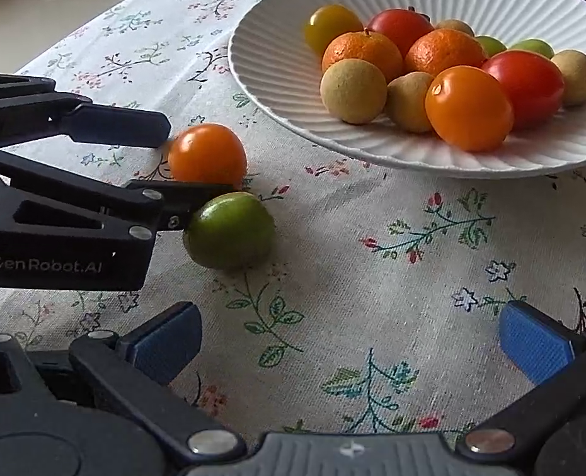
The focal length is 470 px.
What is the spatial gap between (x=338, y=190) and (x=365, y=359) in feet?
0.254

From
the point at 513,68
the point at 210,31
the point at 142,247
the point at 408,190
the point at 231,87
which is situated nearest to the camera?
the point at 142,247

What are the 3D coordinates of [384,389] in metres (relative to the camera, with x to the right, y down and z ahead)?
(0.027, 0.048, 0.139)

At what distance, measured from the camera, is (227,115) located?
0.774 feet

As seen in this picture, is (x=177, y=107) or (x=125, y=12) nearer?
(x=177, y=107)

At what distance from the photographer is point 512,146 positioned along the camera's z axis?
0.162 meters

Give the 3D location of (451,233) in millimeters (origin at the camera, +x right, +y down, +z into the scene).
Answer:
(60, -1, 172)

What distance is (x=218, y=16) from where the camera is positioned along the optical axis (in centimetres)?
32.7

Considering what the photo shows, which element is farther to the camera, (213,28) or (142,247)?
(213,28)

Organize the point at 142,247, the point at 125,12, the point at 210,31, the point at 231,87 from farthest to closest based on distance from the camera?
1. the point at 125,12
2. the point at 210,31
3. the point at 231,87
4. the point at 142,247

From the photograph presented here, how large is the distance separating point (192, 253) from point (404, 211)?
8.4 centimetres

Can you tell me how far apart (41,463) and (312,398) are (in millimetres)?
101

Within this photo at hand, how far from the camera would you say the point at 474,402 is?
132mm

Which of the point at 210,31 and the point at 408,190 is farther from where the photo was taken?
the point at 210,31

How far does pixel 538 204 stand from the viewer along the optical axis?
17.5cm

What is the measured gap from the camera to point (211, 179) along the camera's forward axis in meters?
0.186

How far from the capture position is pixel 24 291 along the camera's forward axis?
0.597ft

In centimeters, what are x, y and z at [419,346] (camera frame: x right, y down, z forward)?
(4.0, 3.6, 14.6)

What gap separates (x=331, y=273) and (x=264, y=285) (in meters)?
0.025

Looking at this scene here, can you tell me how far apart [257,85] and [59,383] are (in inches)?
5.59

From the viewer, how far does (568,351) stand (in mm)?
86

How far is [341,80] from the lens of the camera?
0.556 ft

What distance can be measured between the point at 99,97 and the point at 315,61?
0.469 ft
